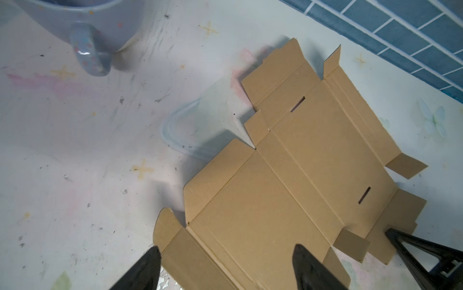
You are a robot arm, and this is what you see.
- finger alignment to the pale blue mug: 11.0 cm left, 12.1 cm up
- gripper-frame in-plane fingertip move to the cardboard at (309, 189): 14.2 cm right, 7.6 cm down
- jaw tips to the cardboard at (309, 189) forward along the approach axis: 15.5 cm
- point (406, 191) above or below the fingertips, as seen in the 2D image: above
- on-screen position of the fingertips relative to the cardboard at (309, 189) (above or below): below
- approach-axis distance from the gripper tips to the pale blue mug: 11.9 cm
